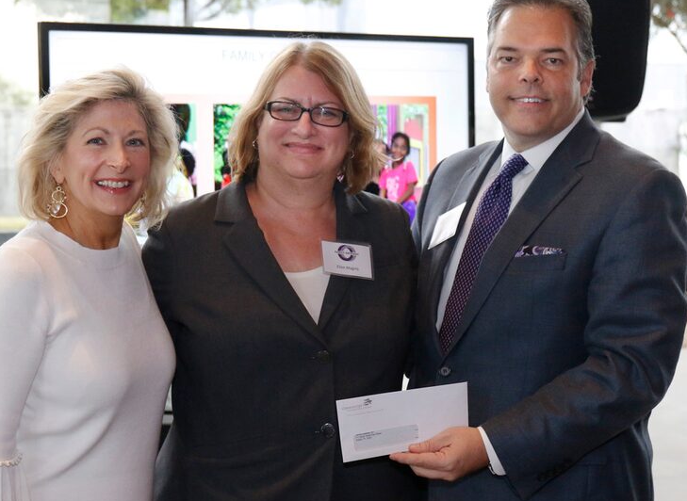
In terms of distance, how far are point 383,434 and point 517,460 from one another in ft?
1.07

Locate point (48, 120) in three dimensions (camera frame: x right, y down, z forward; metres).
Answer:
(-0.70, -0.31, 2.05)

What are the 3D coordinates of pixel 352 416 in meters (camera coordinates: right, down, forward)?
(0.02, 0.39, 2.05)

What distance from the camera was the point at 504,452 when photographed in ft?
6.81

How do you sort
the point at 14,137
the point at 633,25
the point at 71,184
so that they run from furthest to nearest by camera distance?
the point at 14,137, the point at 633,25, the point at 71,184

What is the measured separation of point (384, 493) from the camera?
2.29 m

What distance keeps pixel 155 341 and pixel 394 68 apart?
1834 mm

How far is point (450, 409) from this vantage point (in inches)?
84.9

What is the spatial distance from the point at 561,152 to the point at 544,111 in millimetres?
113

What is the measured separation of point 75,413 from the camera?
6.48ft

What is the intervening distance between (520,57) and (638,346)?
802 millimetres

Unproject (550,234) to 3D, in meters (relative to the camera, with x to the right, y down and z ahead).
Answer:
(0.51, -0.04, 2.13)

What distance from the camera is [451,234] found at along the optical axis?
93.9 inches

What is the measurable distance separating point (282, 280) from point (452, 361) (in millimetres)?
484

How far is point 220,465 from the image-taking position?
7.26 ft

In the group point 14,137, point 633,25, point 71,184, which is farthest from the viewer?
point 14,137

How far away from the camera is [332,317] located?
2238mm

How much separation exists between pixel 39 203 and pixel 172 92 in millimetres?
1381

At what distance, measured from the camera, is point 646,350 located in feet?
6.60

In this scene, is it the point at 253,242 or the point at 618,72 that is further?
the point at 618,72

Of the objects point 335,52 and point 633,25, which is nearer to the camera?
point 335,52

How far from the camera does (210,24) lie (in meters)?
4.97

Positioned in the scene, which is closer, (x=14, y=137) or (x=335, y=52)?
(x=335, y=52)
